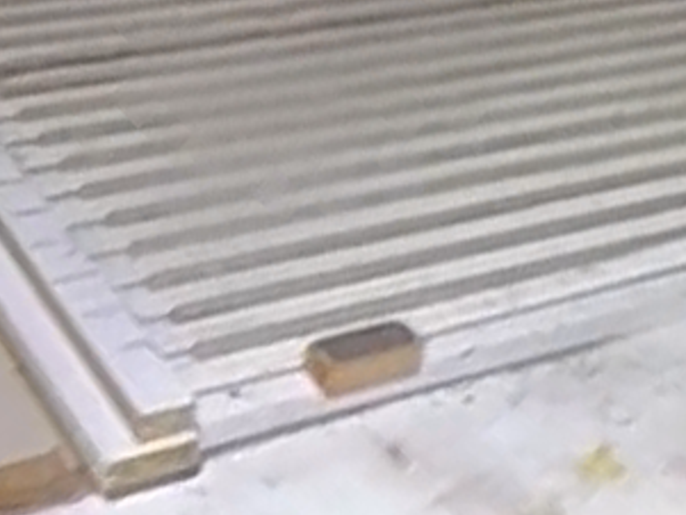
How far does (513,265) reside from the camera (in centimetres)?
84.5

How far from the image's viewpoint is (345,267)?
0.823m

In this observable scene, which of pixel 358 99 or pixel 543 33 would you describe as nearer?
pixel 358 99

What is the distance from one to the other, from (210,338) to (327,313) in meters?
0.065

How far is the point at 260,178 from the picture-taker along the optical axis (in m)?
0.909

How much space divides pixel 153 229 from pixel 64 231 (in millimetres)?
63

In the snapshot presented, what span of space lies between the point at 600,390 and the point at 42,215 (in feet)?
0.974

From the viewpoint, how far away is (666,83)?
3.501 ft

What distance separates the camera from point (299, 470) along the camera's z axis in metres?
0.710

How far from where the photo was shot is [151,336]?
0.736 metres

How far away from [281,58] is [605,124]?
0.215m

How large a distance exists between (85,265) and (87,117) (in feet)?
0.613

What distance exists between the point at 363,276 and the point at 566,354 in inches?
4.37

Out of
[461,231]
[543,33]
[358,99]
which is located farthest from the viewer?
[543,33]

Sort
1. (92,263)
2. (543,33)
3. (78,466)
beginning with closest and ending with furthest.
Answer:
(78,466)
(92,263)
(543,33)

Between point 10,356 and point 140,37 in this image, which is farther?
point 140,37

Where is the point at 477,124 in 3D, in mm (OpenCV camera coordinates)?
(85, -85, 997)

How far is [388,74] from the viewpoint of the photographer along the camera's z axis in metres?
1.034

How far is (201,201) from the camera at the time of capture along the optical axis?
87.2 centimetres

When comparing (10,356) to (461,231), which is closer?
(10,356)

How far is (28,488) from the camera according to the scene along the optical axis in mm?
674

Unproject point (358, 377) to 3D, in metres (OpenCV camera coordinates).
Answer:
(0.007, 0.057, 0.748)

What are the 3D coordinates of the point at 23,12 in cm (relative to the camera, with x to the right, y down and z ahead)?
(-21.2, -16.3, 102.4)
